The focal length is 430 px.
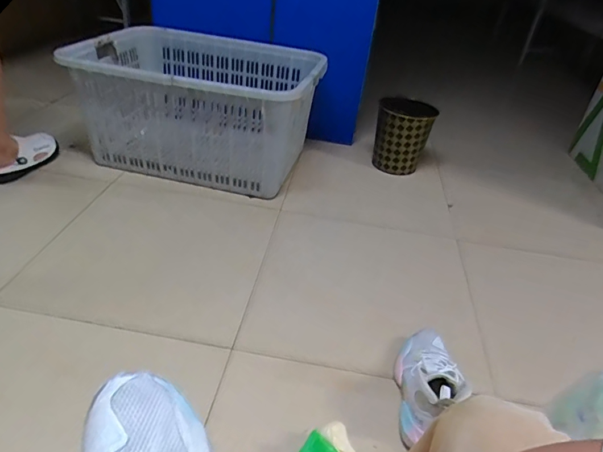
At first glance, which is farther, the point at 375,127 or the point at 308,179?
the point at 375,127

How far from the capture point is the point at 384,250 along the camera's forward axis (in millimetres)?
1483

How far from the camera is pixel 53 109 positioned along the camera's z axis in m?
2.268

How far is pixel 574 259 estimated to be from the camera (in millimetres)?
1434

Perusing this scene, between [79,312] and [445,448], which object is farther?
[79,312]

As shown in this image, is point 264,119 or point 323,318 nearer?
point 323,318

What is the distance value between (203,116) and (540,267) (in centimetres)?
121.7

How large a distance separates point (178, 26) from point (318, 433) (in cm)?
193.1

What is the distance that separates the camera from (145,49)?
1.928 meters

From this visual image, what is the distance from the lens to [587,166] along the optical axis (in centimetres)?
193.1

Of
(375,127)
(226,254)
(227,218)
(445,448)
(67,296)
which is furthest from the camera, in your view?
(375,127)

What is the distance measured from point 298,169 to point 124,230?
751 millimetres

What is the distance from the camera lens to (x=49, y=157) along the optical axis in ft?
5.471

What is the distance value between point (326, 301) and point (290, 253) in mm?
189

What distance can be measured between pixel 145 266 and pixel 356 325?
590mm

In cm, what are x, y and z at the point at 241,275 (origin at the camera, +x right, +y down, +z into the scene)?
(-17.2, 14.3, 124.6)

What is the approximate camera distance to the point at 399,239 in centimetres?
146.6

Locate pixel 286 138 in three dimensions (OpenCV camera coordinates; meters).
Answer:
(-0.053, -0.319, 1.588)

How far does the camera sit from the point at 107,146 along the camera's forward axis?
5.391 feet

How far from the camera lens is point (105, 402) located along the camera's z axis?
0.382 m

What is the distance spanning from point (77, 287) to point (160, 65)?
129.4 cm

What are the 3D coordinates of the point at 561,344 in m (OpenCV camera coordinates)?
(0.833, 0.381, 1.390)

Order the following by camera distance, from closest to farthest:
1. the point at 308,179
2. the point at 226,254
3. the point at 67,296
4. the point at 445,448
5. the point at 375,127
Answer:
the point at 445,448
the point at 67,296
the point at 226,254
the point at 308,179
the point at 375,127
